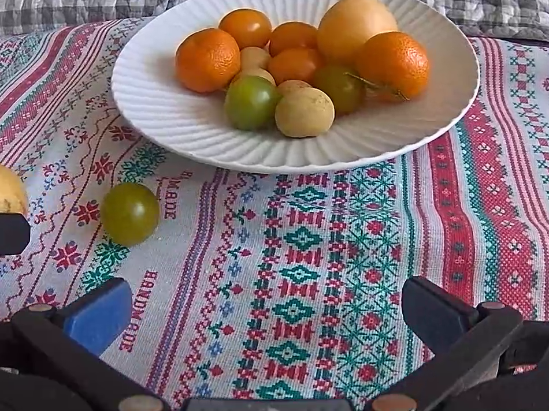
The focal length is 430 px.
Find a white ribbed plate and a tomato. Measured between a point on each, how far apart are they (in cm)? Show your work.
White ribbed plate: at (166, 119), depth ≈ 21.1 cm
Tomato: at (130, 212), depth ≈ 18.9 cm
Gap across the image ≈ 4.7 cm
Depth gap = 21.1 - 18.9 = 2.2 cm
Total distance = √(gap across the image² + depth gap²) = √(4.7² + 2.2²) = 5.2 cm
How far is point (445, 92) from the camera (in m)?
0.206
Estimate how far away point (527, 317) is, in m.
0.152
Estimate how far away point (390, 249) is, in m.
0.176
